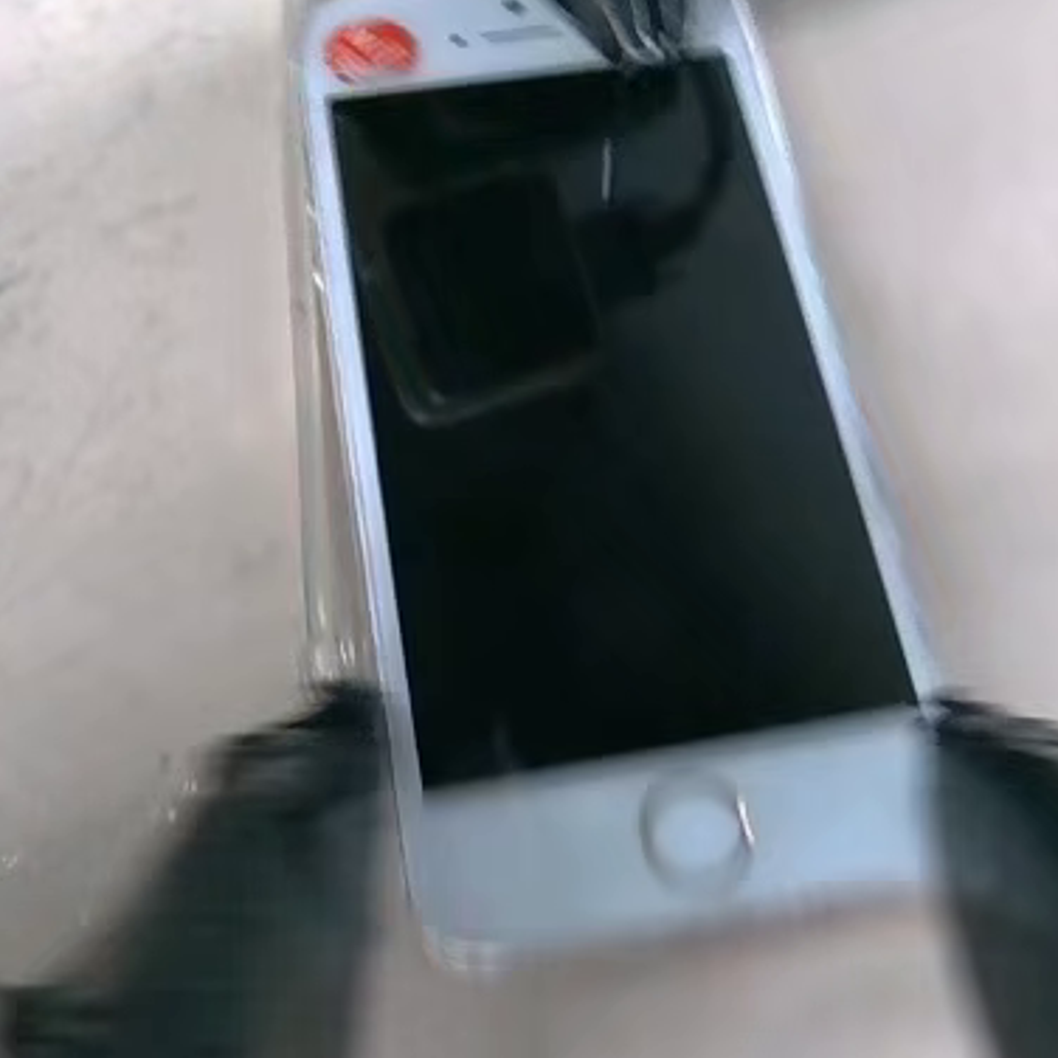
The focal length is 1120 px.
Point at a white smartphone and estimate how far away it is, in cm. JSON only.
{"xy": [761, 747], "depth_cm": 11.4}
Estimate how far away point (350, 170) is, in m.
0.14
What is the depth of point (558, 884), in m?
0.11
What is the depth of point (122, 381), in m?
0.14
